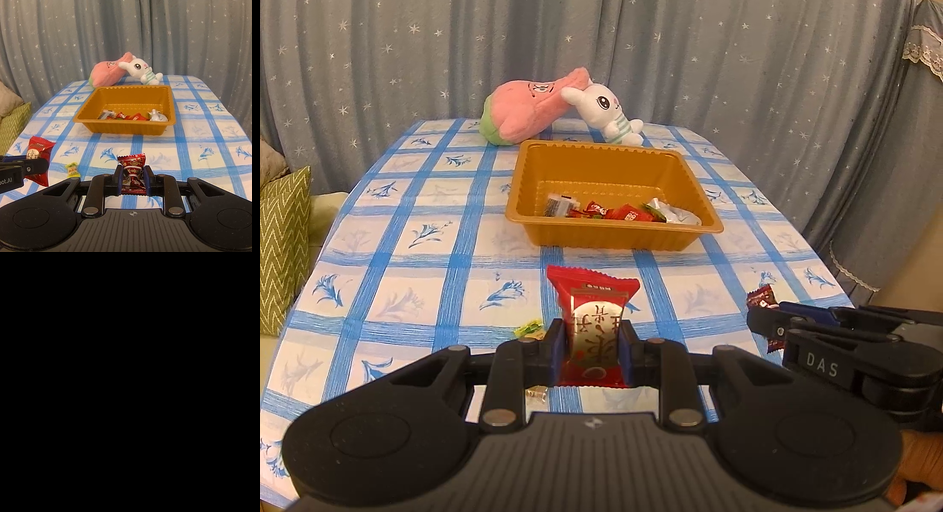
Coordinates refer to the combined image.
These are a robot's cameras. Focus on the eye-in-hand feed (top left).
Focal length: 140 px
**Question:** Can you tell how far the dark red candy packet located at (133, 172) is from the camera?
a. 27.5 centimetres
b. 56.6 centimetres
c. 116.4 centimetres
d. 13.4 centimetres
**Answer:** d

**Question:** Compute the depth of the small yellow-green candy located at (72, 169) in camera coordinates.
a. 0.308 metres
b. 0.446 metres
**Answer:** a

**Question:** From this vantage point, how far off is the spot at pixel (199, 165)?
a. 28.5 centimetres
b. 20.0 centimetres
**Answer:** a

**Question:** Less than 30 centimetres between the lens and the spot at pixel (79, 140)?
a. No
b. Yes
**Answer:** a

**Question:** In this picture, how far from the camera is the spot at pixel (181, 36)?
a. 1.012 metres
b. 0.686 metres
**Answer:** b

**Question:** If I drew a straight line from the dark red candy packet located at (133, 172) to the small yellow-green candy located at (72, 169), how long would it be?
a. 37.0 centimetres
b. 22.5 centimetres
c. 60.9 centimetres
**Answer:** b

